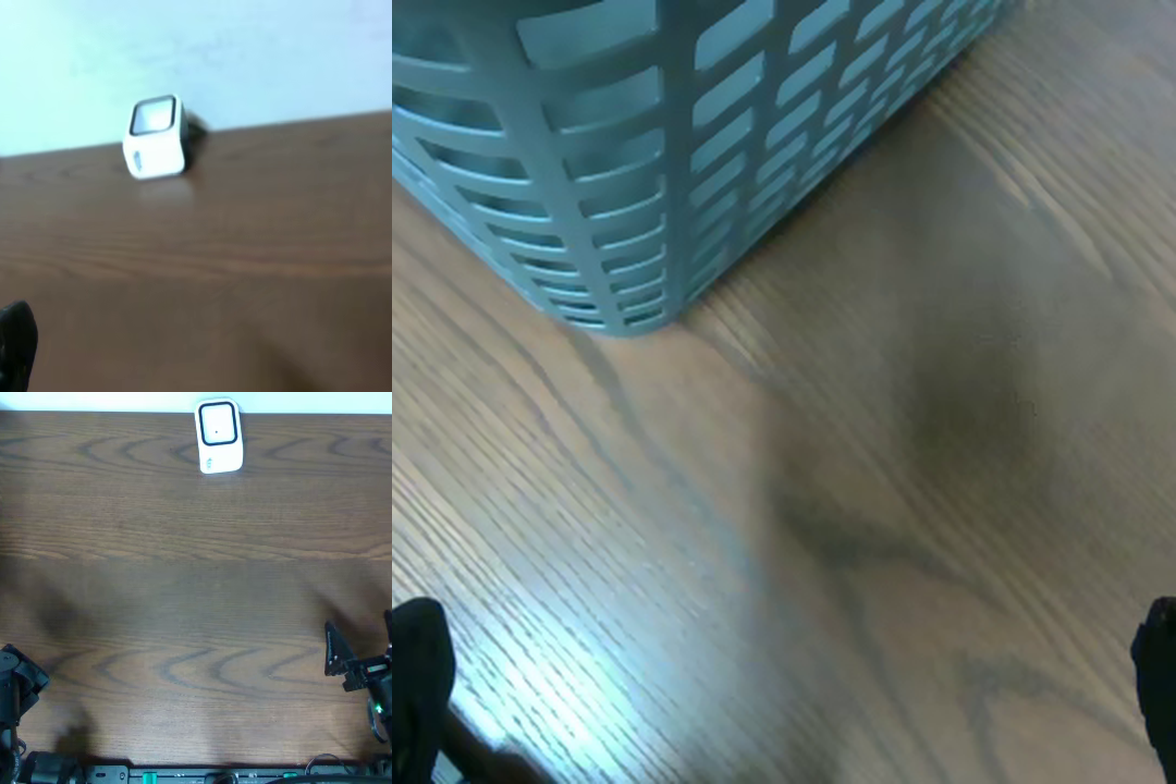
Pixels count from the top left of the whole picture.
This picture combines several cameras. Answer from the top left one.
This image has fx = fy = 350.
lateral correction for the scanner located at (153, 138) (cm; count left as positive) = +7
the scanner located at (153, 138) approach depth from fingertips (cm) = 41
